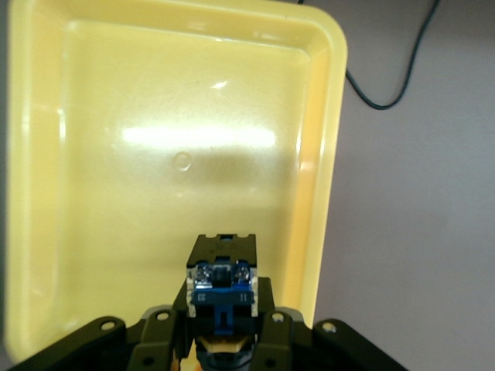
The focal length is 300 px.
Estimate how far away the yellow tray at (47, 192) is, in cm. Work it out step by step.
Real size: about 26.4 cm
Edges: (8, 179), (330, 183)
Apparent size = sqrt((330 - 8)^2 + (183 - 179)^2) = 322 px
Distance from the camera = focal length * real size / apparent size = 300 * 26.4 / 322 = 24.6 cm
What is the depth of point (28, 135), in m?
0.234
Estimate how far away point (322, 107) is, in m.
0.257
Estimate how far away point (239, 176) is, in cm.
28.0
